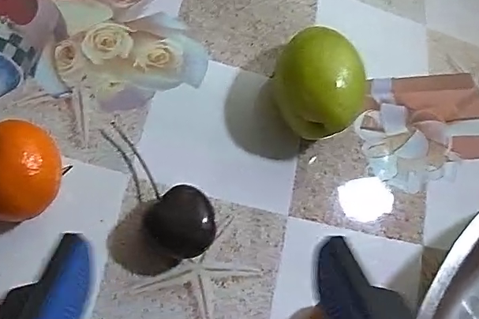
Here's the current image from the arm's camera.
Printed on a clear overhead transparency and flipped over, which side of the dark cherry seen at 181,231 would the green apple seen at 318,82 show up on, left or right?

left

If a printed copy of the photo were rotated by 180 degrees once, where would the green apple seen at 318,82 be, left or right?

left

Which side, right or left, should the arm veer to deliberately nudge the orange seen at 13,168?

left

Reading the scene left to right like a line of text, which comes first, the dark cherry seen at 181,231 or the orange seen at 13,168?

the orange

